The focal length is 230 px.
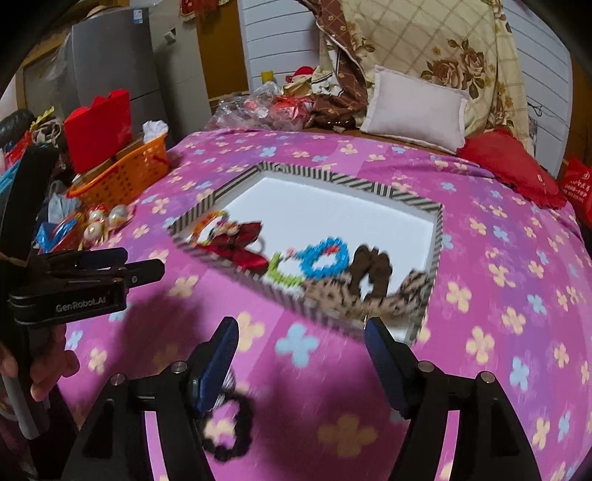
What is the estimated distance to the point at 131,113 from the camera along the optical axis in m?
0.811

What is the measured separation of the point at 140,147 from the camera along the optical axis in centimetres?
41.9

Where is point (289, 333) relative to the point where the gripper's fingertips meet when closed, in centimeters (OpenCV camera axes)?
(-0.9, 3.1, 8.1)

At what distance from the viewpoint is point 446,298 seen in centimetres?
21.6

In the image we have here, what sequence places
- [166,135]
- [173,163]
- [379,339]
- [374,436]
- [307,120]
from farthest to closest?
[307,120] → [173,163] → [166,135] → [374,436] → [379,339]

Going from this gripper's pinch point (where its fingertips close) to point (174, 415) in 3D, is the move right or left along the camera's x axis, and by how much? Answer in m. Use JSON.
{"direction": "left", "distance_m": 0.039}

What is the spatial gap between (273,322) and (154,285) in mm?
178

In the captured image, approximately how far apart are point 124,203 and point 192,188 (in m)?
0.214

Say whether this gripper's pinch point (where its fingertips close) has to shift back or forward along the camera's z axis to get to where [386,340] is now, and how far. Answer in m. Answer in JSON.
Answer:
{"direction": "back", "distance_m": 0.036}

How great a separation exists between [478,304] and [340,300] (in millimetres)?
174

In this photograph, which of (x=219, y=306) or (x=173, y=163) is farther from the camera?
(x=173, y=163)

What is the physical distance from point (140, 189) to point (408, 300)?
2.130 feet

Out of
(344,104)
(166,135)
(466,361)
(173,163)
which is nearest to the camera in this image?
(466,361)

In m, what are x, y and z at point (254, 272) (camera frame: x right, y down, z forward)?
(-0.049, 0.010, 0.252)

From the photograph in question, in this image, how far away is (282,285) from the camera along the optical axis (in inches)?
9.69

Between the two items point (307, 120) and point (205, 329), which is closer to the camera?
point (205, 329)

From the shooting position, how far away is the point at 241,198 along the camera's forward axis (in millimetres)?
382

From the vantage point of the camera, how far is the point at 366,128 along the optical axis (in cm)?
73.4

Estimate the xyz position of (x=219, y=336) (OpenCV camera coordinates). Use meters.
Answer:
(-0.035, 0.033, 0.095)

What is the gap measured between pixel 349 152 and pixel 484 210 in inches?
13.28

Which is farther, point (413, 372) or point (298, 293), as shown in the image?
point (298, 293)

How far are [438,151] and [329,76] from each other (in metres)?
0.556

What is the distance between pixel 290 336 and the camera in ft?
0.681

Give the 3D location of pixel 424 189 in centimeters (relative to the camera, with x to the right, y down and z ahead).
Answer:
(24.5, -14.2, 37.6)

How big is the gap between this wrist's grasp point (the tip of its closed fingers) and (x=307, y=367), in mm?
80

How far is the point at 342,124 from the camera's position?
76.0 centimetres

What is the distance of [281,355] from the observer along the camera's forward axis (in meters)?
0.195
